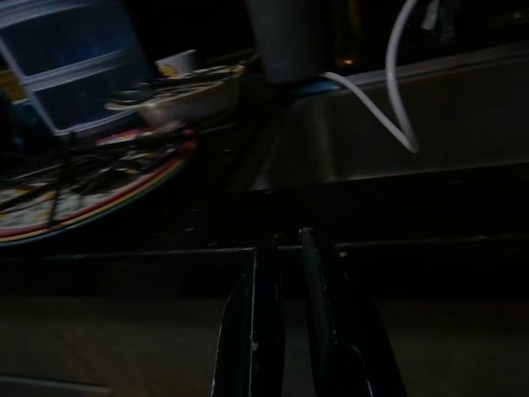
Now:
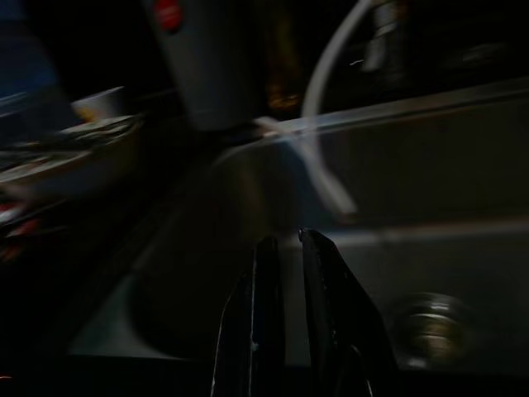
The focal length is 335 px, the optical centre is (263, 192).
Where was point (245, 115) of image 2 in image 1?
[315, 69]
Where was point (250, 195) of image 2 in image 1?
[320, 137]
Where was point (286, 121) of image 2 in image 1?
[351, 75]
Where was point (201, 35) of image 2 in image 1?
out of view
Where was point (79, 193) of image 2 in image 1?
[209, 118]
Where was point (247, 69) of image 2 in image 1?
[320, 29]
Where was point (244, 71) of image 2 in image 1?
[318, 31]
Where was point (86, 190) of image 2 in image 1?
[213, 117]
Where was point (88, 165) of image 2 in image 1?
[219, 95]
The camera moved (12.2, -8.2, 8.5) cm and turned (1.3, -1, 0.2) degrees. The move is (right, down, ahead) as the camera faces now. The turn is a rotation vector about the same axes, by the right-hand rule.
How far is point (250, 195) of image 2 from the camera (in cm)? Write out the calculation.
Same point in image 1: (320, 137)
Lens distortion: small
Without the rotation = (320, 137) rotated by (-1.3, 1, -0.2) degrees = (326, 144)
Shift in x = 326 - 250 = 76 px
Pixels from centre = 326 - 263 = 63 px
Depth = (focal length * move right - pixels from centre * move ahead) / shift = (335 * 12.2 - 63 * 8.5) / 76 = (4087 - 535.5) / 76 = 3551.5 / 76 = 46.7 cm
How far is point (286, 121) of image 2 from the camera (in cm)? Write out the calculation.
Same point in image 1: (351, 75)
Lens distortion: small
Without the rotation = (351, 75) rotated by (-1.3, 1, -0.2) degrees = (356, 83)
Shift in x = 356 - 286 = 70 px
Pixels from centre = 356 - 263 = 93 px
Depth = (focal length * move right - pixels from centre * move ahead) / shift = (335 * 12.2 - 93 * 8.5) / 70 = (4087 - 790.5) / 70 = 3296.5 / 70 = 47.1 cm
